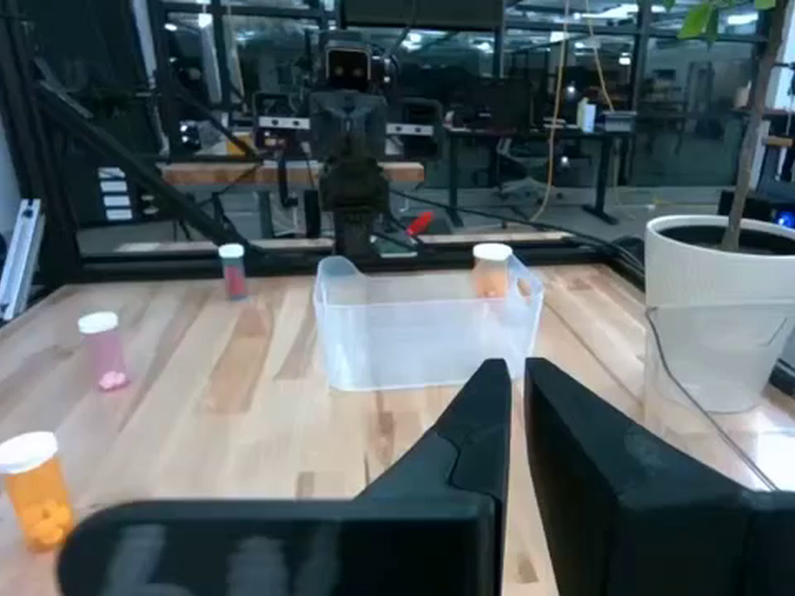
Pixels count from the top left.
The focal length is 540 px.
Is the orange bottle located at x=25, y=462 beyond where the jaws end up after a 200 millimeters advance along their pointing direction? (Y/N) N.
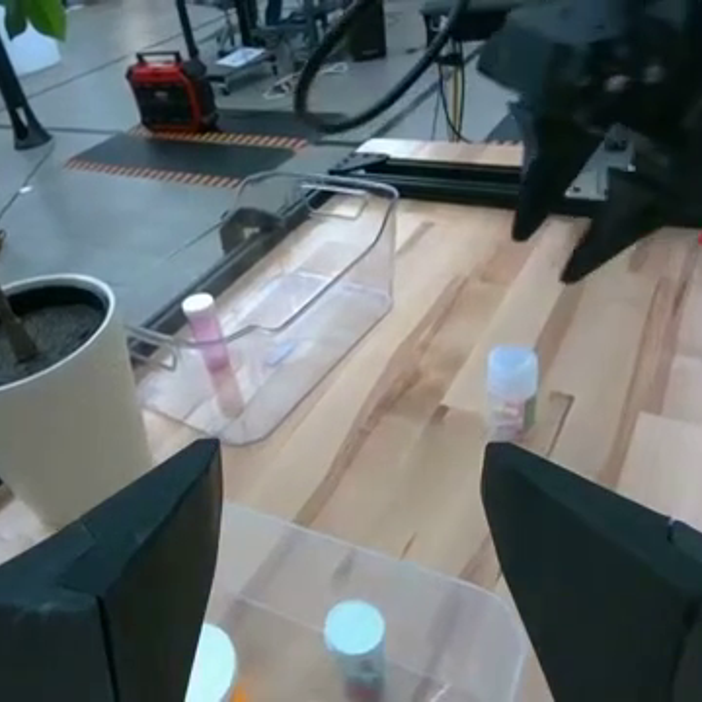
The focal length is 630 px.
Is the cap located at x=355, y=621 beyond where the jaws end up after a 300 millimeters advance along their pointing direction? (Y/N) N.
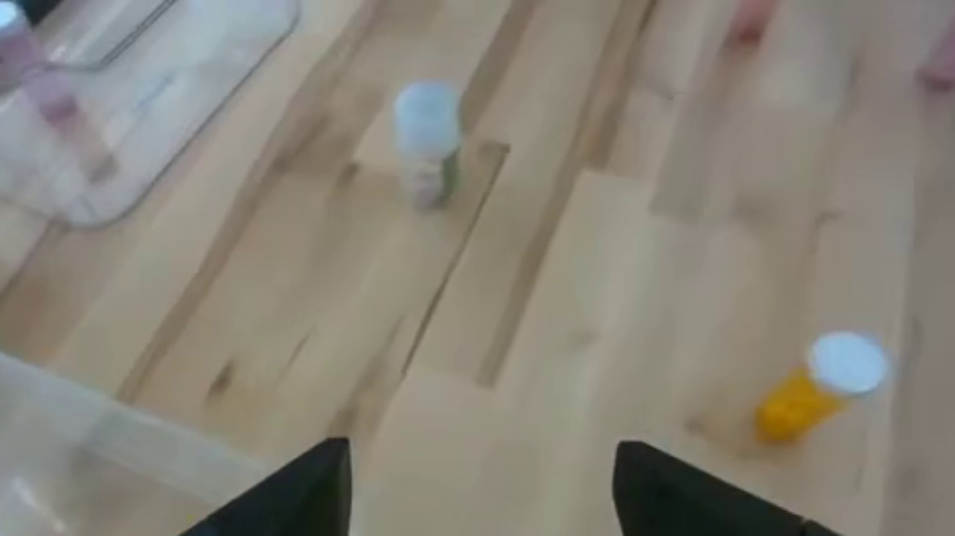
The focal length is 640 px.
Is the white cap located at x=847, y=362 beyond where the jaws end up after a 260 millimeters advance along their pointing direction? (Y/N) N.
